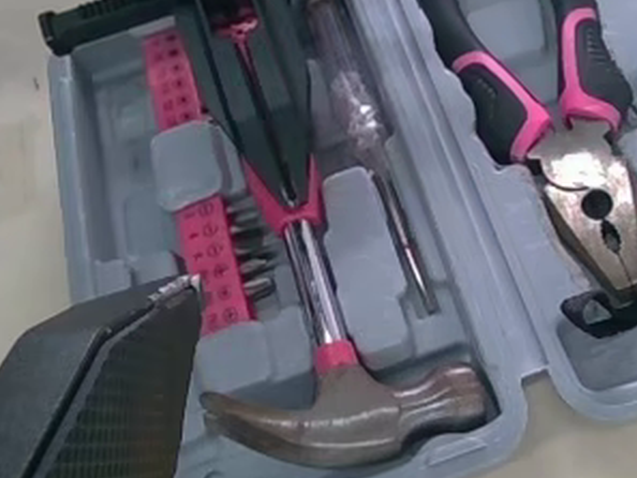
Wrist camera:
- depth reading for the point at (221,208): 266 mm
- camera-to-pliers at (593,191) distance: 238 mm
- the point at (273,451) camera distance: 224 mm
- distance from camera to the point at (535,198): 242 mm
